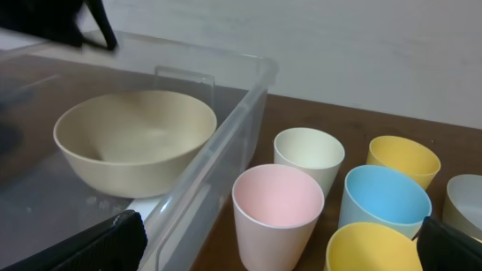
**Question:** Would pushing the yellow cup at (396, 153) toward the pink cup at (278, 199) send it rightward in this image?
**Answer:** no

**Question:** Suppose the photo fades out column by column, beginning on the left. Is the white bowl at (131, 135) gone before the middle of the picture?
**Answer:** yes

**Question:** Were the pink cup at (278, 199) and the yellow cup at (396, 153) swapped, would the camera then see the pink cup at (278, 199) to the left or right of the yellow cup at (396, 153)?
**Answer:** right

